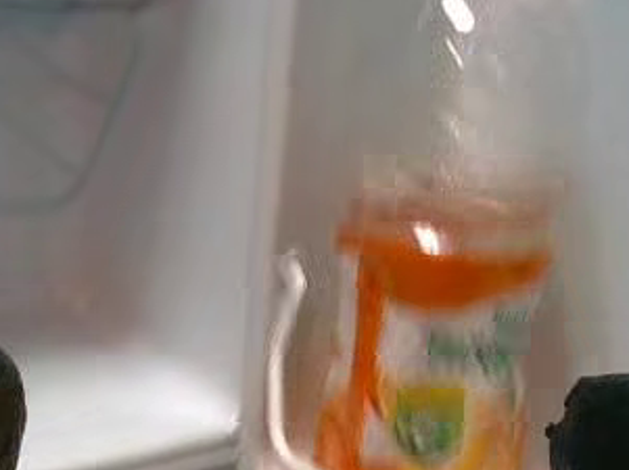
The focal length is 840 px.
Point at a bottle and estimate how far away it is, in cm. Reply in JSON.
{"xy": [446, 228], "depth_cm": 19.9}
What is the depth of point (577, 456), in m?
0.096
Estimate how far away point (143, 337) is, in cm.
44.4
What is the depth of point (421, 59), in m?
0.207
